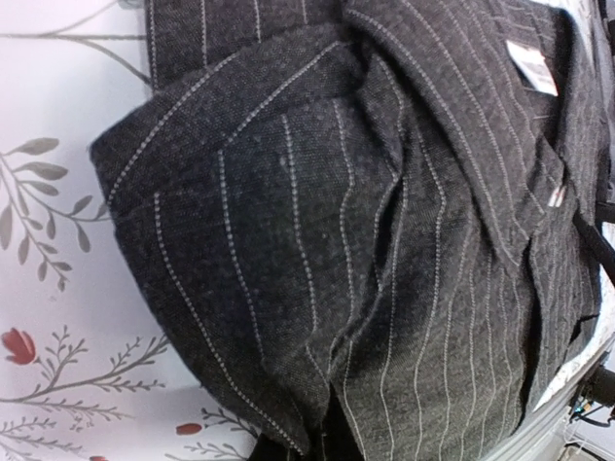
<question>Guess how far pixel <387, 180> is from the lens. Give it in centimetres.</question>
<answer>About 7.4 centimeters.</answer>
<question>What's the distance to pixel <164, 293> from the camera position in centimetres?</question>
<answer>About 6.9 centimeters.</answer>
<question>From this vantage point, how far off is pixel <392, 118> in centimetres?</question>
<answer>About 7.1 centimeters.</answer>
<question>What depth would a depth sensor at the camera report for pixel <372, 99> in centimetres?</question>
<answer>About 6.9 centimeters.</answer>
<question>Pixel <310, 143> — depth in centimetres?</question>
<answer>About 6.8 centimeters.</answer>
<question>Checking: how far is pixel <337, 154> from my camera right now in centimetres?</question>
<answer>About 7.0 centimeters.</answer>
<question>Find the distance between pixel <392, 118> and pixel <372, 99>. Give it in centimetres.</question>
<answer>About 0.6 centimeters.</answer>
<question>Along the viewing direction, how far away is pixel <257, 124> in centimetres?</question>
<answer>About 6.7 centimeters.</answer>
